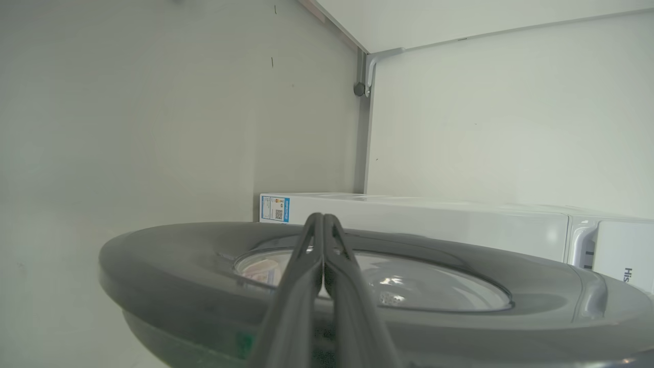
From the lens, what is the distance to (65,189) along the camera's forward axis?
331mm

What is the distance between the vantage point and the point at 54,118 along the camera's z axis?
1.023 ft

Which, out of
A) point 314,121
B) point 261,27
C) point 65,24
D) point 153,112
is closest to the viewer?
point 65,24

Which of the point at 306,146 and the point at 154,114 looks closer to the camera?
the point at 154,114

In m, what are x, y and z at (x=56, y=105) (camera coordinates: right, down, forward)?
(-0.366, -0.120, 0.311)

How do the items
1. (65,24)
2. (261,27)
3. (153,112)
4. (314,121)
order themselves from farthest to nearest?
(314,121)
(261,27)
(153,112)
(65,24)

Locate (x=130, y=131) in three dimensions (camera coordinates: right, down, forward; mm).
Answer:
(-323, -102, 392)

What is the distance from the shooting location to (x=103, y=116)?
14.13 inches

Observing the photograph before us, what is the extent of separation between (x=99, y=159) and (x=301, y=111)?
1.701 feet

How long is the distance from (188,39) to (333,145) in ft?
1.868

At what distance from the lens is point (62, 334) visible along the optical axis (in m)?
0.341

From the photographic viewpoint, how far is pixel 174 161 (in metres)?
0.461

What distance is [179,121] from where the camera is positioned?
45.9cm

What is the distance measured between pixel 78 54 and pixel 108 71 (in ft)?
0.126

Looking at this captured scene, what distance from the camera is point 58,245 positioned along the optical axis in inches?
13.00

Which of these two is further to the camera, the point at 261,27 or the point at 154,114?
the point at 261,27

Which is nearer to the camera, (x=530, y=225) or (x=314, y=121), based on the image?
(x=530, y=225)

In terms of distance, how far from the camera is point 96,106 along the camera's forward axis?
35.0 cm

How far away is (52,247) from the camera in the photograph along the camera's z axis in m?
0.325

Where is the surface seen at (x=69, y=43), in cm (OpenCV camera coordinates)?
(-35.2, -20.5, 31.1)

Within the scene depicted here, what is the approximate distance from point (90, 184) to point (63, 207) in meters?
0.046

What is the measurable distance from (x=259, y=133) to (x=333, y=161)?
1.234 ft

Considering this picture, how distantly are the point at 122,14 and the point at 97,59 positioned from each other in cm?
8.3
